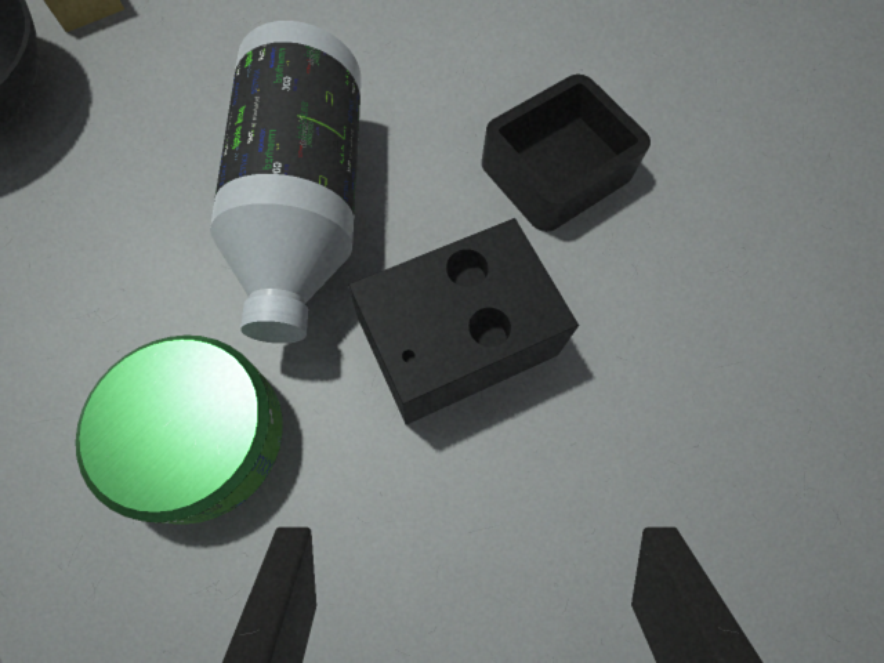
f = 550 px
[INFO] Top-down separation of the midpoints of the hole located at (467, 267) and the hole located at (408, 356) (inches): 2
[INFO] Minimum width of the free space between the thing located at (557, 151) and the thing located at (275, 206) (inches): 3
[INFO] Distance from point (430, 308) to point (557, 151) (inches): 6
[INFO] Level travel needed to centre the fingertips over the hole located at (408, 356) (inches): 3
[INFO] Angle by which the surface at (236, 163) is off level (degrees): 30
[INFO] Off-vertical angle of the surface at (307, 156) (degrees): 63
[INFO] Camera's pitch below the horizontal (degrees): 69
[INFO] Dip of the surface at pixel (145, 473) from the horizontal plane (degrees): 0
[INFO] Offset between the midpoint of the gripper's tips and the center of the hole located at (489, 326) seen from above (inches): 4
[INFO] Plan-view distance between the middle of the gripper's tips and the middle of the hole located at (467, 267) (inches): 5
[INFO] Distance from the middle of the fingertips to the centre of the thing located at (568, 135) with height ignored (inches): 9
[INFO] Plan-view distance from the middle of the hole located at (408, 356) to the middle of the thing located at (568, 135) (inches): 6
